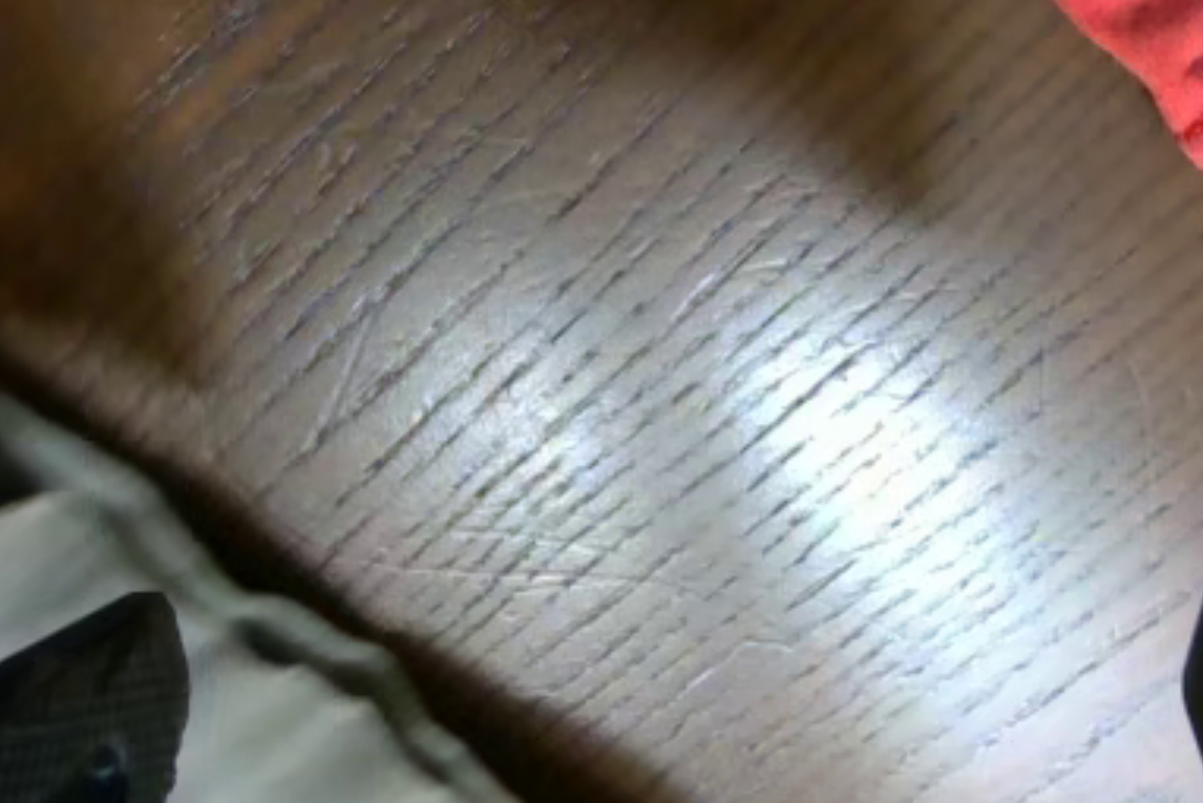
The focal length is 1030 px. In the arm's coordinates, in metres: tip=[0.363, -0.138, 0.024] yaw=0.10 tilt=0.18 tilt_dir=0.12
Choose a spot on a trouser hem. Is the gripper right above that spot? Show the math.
Trouser hem: at (313, 791)
Where the gripper would land: (627, 463)
Offset right in the picture ≈ -0.045 m
Offset up in the picture ≈ -0.053 m
Picture right, in the arm's axes = (cos(yaw), sin(yaw)) = (cos(0.10), sin(0.10)) = (0.995, 0.100)
Picture up, in the arm's axes = (-sin(yaw), cos(yaw)) = (-0.100, 0.995)
Move = offset right × picture right + offset up × picture up = -0.045 × (0.995, 0.100) + (-0.053) × (-0.100, 0.995) = (-0.039, -0.057) m
Goal = tip + move = (0.363, -0.138) + (-0.039, -0.057) = (0.324, -0.195) m
Length of the move = √((-0.039)² + (-0.057)²) = 0.069 m
Lined up (within 0.02 m)? 0.069 ≥ 0.02, so no
